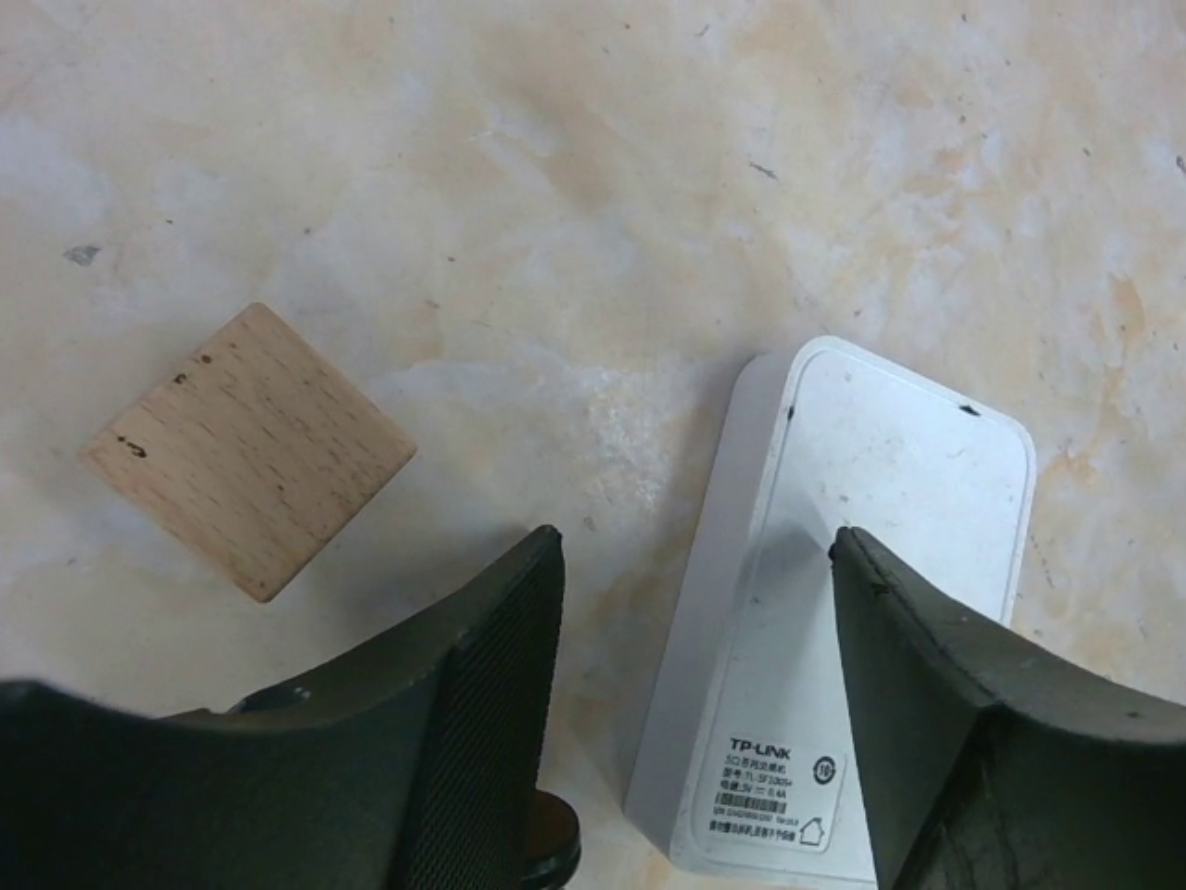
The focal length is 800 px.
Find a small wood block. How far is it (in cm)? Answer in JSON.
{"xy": [251, 453], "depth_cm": 10.6}
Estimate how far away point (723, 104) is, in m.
0.18
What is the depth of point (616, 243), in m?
0.16
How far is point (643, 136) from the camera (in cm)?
16.9
